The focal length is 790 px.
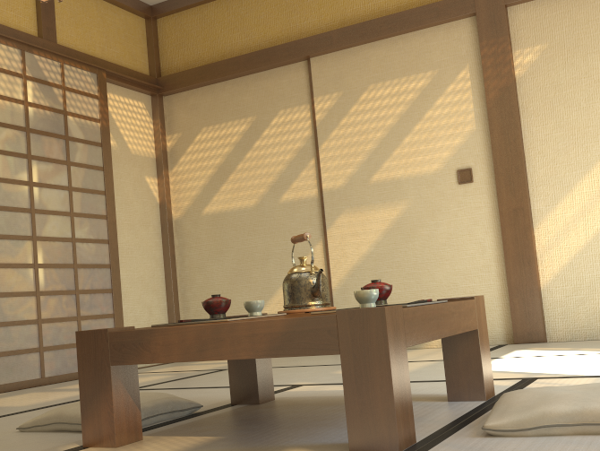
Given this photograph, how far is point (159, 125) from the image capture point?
21.6 ft

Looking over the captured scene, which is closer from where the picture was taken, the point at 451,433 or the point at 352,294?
the point at 451,433

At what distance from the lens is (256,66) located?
6.20 m

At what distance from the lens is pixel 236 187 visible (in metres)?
6.34

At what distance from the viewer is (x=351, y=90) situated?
5.92 metres

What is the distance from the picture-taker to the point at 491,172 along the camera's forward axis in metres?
5.44

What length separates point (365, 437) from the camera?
196 centimetres

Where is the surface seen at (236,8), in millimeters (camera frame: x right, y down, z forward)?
(-509, -1742, 6388)

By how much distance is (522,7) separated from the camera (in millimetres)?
5404

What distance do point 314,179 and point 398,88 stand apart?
0.91 metres

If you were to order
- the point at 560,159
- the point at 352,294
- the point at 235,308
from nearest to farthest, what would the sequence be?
the point at 560,159 → the point at 352,294 → the point at 235,308

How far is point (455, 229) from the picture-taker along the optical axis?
5.53 metres

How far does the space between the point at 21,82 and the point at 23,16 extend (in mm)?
560

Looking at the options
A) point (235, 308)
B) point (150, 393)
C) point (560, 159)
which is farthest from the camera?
point (235, 308)

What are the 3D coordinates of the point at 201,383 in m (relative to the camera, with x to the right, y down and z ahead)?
(-0.52, 0.84, 4.19)

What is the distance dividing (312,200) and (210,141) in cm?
106

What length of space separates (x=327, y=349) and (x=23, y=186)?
360 cm

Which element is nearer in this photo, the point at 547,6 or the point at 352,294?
the point at 547,6

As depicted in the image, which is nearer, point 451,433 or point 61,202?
point 451,433

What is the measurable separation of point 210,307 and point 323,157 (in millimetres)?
3489

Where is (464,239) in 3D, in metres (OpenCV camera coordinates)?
(1.11, 0.10, 5.50)

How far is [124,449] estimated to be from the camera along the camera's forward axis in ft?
7.40

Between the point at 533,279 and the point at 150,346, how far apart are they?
3525 millimetres
